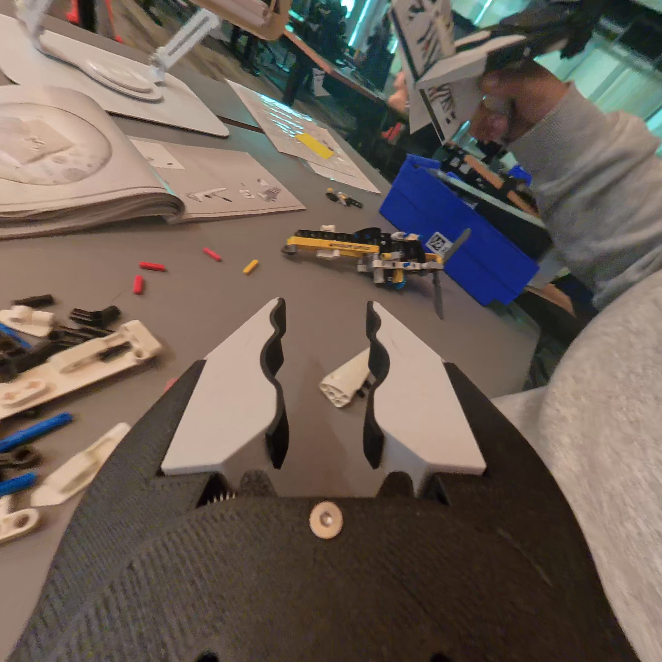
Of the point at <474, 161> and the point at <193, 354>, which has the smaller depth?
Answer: Measured from the camera, the closer of the point at <474, 161> and the point at <193, 354> is the point at <193, 354>.
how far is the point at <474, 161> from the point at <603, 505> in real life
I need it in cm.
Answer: The point at <603, 505> and the point at <474, 161> are 180.5 centimetres apart.
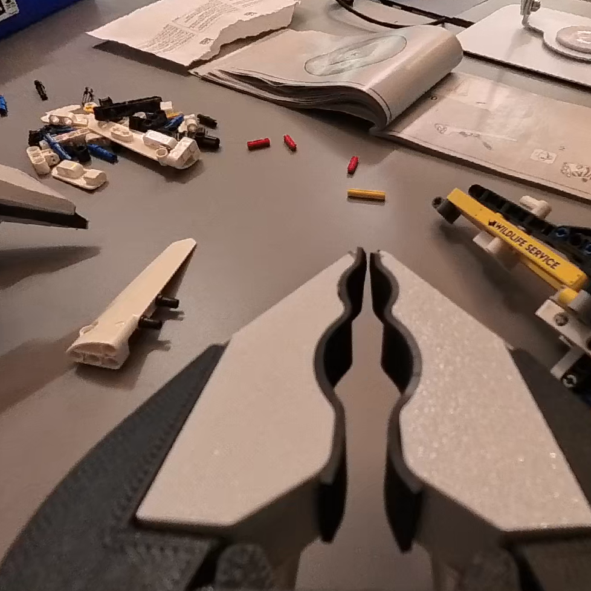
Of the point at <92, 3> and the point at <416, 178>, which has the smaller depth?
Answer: Measured from the camera, the closer of the point at <92, 3> and the point at <416, 178> is the point at <416, 178>.
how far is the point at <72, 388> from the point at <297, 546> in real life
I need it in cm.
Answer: The point at <297, 546> and the point at <72, 388> are 17.2 centimetres apart.
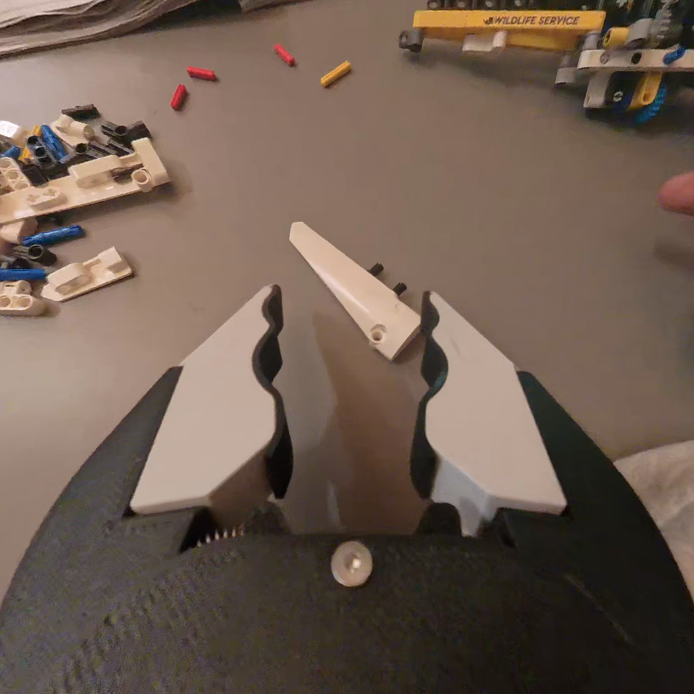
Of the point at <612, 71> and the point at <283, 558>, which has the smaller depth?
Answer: Measured from the camera, the closer of the point at <612, 71> and the point at <283, 558> is the point at <283, 558>.
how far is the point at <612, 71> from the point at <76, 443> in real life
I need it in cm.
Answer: The point at <76, 443> and the point at <612, 71> are 33.7 centimetres apart.
